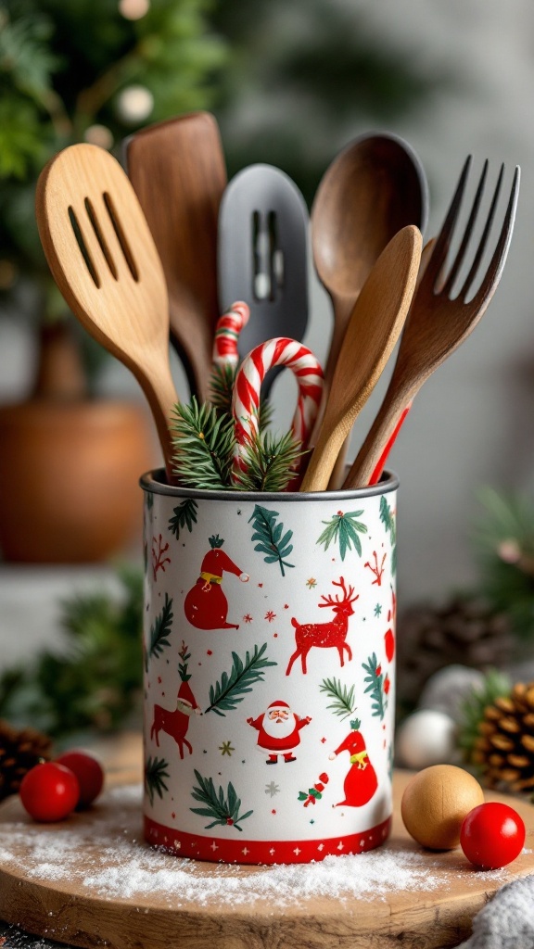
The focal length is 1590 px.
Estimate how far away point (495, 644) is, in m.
1.12
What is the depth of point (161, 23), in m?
1.11
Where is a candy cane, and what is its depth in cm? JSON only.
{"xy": [253, 391], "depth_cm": 71.2}
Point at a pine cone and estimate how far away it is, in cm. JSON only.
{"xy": [449, 641], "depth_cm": 112.8}
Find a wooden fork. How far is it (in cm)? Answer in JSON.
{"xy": [437, 321], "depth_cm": 71.5}
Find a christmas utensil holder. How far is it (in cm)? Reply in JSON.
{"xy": [269, 670], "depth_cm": 69.8}
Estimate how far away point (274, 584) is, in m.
0.69
